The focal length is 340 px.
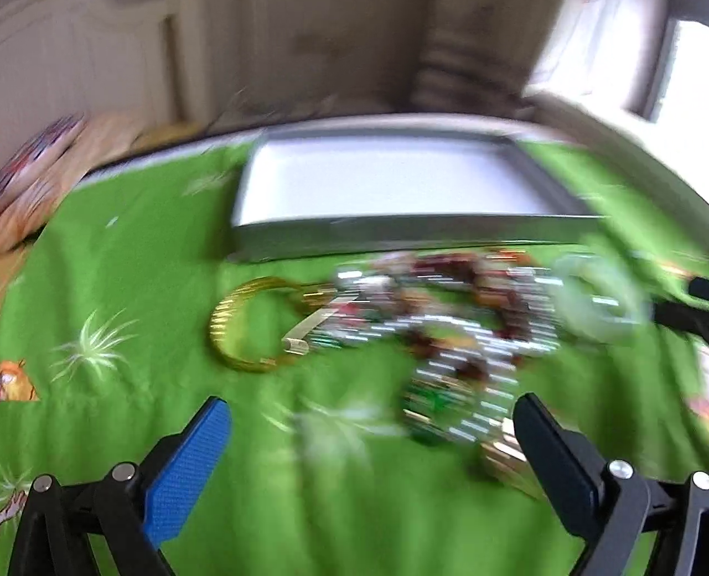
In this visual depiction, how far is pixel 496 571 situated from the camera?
0.10m

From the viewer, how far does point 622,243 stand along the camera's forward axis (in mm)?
261

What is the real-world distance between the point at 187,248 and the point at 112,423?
147 millimetres

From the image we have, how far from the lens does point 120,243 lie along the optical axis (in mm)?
253

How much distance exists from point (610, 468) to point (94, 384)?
0.818ft

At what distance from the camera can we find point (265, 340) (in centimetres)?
19.2

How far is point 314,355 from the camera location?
186 millimetres

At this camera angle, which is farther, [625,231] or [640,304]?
[625,231]

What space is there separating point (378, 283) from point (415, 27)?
1.07 meters

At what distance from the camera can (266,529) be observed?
12.0cm

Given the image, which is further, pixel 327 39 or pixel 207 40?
pixel 327 39

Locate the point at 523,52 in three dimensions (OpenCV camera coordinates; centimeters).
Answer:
(32.4, -47.3, 49.4)

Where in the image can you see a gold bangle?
[247,325]

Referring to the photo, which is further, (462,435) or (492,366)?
(492,366)

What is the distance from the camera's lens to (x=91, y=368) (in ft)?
0.55

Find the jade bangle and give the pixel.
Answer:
[599, 300]

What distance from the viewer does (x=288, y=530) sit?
0.12m

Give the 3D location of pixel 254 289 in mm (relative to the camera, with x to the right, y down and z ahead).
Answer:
(-66, 1, 217)

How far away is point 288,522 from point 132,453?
9.2 centimetres
